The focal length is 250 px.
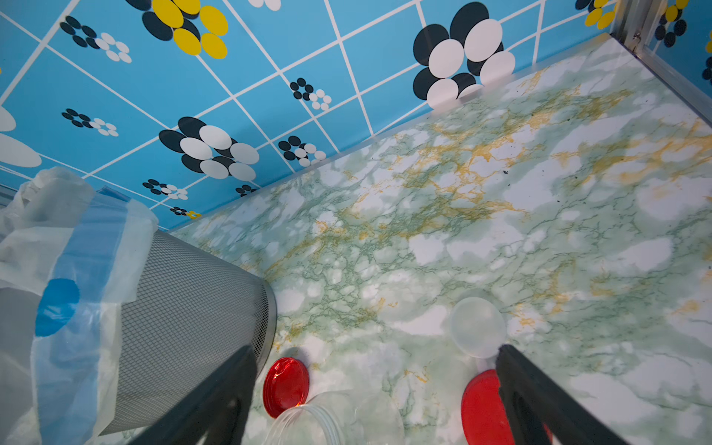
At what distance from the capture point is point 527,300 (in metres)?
0.260

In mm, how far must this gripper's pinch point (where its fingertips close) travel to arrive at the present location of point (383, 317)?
230

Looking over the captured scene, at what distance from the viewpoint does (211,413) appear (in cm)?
7.6

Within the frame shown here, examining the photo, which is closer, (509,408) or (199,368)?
(509,408)

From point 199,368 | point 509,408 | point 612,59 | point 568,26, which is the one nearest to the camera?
point 509,408

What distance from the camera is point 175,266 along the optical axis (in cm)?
26.3

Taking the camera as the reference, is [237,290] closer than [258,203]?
Yes

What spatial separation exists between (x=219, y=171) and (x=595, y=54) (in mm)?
703

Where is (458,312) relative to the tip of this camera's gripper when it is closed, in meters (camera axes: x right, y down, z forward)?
(0.097, 0.047, 0.180)

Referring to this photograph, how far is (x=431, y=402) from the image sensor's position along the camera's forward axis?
0.836ft

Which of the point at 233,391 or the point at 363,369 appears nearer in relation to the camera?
the point at 233,391

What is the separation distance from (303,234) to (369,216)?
12.7cm

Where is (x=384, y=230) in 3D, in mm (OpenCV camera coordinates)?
(23, 18, 370)

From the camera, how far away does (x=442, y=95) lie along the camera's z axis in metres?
0.441

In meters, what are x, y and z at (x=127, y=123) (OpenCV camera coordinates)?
(-0.456, -0.165, 0.465)

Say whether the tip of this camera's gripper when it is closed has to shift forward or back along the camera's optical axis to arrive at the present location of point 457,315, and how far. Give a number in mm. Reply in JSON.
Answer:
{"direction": "forward", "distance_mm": 180}

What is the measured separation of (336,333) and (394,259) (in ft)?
0.396

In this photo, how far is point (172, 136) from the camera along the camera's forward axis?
1.602 ft

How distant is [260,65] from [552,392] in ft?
1.558

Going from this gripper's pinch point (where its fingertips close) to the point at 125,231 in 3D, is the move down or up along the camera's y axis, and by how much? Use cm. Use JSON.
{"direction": "up", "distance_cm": 4.0}

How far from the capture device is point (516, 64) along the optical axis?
0.404 meters

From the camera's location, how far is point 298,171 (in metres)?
0.565

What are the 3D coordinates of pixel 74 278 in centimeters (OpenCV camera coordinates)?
(-19.2, 3.7, 16.1)

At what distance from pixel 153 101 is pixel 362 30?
0.386 metres

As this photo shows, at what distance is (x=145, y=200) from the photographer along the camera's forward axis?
0.629m

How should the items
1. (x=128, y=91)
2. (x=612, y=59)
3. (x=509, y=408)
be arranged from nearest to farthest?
(x=509, y=408), (x=612, y=59), (x=128, y=91)

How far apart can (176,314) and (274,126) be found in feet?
1.113
